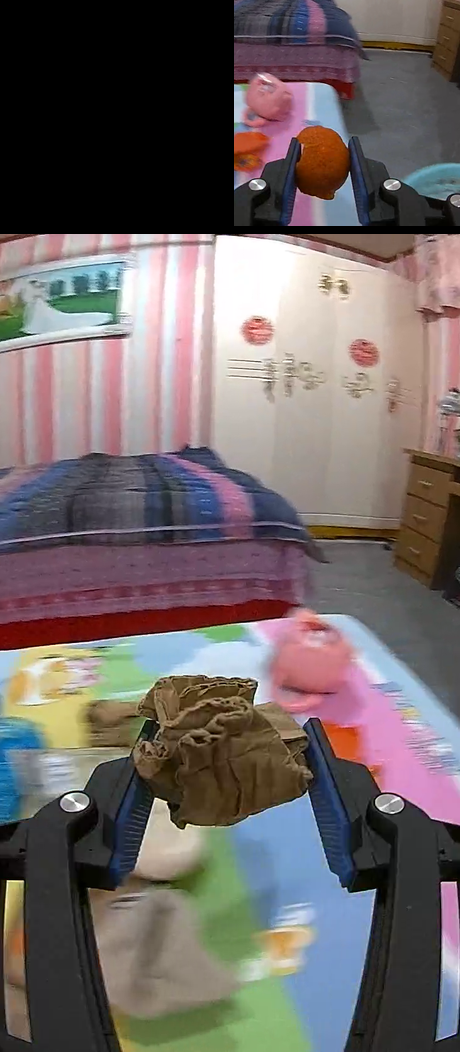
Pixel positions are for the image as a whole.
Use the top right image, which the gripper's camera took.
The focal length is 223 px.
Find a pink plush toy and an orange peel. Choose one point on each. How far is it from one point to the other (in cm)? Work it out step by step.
Pink plush toy: pixel (270, 100), depth ≈ 38.5 cm
Orange peel: pixel (321, 167), depth ≈ 10.7 cm
Gap across the image ≈ 9.3 cm
Depth gap = 38.5 − 10.7 = 27.8 cm
Distance = √(gap across the image² + depth gap²) = √(9.3² + 27.8²) = 29.3 cm
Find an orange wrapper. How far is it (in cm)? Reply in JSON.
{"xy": [245, 151], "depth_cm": 30.3}
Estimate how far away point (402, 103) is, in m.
1.467
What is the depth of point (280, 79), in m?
1.192
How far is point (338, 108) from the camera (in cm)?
47.8
